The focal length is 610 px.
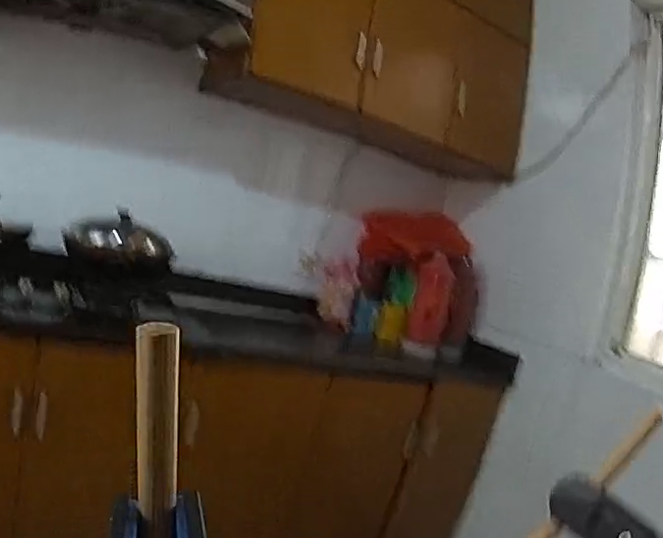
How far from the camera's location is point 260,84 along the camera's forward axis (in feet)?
5.644

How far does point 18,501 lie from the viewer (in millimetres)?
1242

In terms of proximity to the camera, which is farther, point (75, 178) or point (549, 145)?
point (549, 145)

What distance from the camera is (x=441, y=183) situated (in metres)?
2.515

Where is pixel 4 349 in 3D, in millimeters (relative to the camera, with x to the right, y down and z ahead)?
(-714, 167, 1186)

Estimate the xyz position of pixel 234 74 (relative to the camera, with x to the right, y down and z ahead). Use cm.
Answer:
(-25.7, -57.5, 170.6)

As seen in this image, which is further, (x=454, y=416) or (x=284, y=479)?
(x=454, y=416)

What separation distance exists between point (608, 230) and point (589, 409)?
0.561 m

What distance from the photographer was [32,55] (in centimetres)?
163.4

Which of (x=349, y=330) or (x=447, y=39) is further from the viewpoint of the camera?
(x=349, y=330)

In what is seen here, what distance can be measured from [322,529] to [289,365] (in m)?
0.568

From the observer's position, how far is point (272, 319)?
2040 mm

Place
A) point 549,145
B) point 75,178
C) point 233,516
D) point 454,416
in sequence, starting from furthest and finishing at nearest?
point 549,145 → point 454,416 → point 75,178 → point 233,516

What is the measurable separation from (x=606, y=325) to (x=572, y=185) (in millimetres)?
486

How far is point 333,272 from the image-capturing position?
2.204 metres

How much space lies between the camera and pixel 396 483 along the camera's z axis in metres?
1.857

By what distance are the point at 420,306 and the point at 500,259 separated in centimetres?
40.8

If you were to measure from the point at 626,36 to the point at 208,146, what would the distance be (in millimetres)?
1535

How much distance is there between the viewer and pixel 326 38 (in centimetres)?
174.4

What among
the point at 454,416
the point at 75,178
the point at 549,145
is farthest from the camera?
the point at 549,145

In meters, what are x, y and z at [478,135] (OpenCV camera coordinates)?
(0.543, -0.477, 2.105)

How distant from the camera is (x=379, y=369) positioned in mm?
1745

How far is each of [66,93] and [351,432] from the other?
1341 mm
